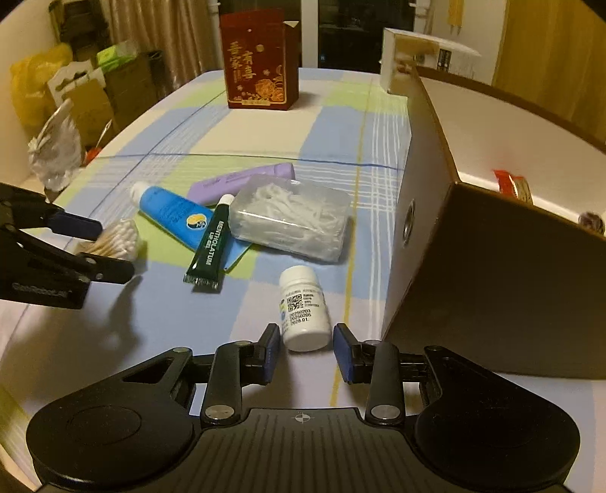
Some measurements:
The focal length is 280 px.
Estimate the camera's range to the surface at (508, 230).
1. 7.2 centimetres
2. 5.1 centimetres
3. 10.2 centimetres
1.
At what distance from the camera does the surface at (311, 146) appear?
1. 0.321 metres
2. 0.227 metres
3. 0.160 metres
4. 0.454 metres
1.
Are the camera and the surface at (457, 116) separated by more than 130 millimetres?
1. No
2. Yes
2.
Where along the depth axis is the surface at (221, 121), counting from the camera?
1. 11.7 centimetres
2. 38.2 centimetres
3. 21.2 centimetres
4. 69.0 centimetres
2.
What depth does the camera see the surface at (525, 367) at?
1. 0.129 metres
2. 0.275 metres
1.
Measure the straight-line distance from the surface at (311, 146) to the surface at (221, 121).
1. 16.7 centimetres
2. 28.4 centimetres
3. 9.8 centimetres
1.
